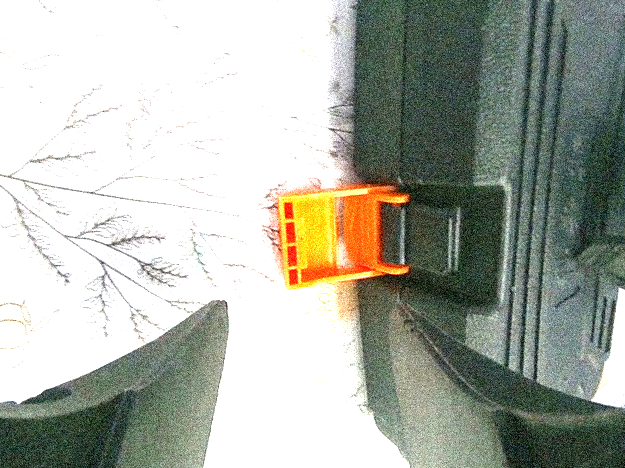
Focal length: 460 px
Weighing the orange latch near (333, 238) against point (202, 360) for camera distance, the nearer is point (202, 360).
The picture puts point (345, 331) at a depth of 21 cm.
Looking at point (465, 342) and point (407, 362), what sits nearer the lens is point (407, 362).
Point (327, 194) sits 17 cm from the camera.
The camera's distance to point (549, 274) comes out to 18 cm.
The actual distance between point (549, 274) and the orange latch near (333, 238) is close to 9 cm.
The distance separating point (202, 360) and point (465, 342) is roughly 9 cm.
